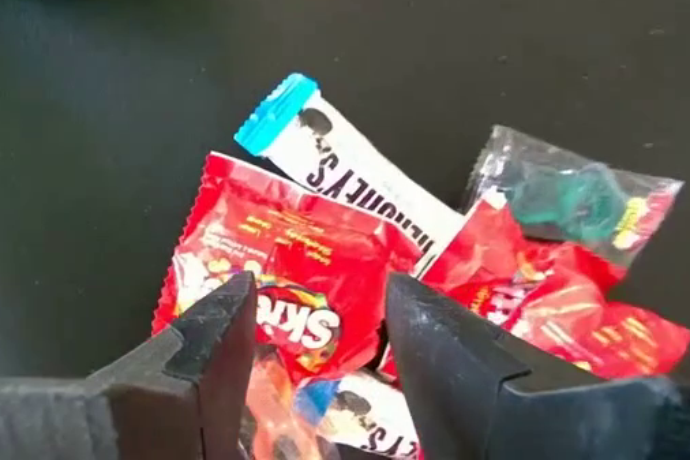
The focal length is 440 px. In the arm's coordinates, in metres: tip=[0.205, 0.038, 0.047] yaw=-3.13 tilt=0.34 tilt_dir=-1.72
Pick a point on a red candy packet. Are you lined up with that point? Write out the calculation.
Red candy packet: pixel (319, 250)
Where the gripper would land: (308, 273)
Gap right in the image ≈ 0.004 m
Gap up in the image ≈ 0.008 m
Image right, in the arm's axes = (cos(yaw), sin(yaw)) = (cos(-3.13), sin(-3.13)) = (-1.000, -0.012)
Image up, in the arm's axes = (-sin(yaw), cos(yaw)) = (0.012, -1.000)
Move = gap right · image right + gap up · image up = 0.004 · (-1.000, -0.012) + 0.008 · (0.012, -1.000) = (-0.004, -0.008) m
Goal = tip + move = (0.205, 0.038) + (-0.004, -0.008) = (0.201, 0.030) m
Distance to move = √((-0.004)² + (-0.008)²) = 0.009 m
Lined up (within 0.02 m)? 0.009 < 0.02, so yes
